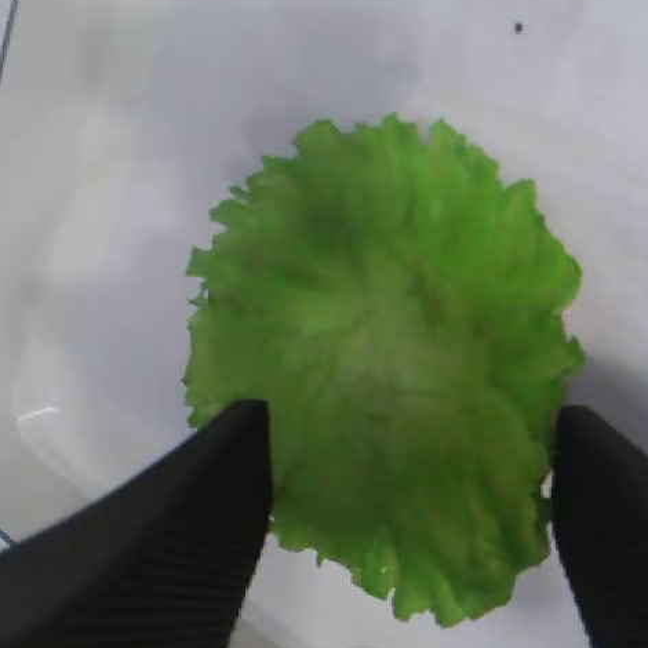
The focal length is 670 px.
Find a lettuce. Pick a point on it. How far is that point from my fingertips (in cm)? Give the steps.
Where the fingertips would meet: at (419, 438), depth ≈ 12.2 cm
Lettuce: at (388, 287), depth ≈ 15.2 cm
Ahead = object depth - fingertip depth = 15.2 - 12.2 = 3.0 cm
Right of the fingertips ≈ -0.7 cm
Down from the fingertips ≈ -2.8 cm
Total distance = √(ahead² + right² + down²) = √(3.0² + (-0.7)² + (-2.8)²) = 4.2 cm
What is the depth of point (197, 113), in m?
0.195
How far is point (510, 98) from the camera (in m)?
0.160
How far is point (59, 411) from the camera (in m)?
0.235
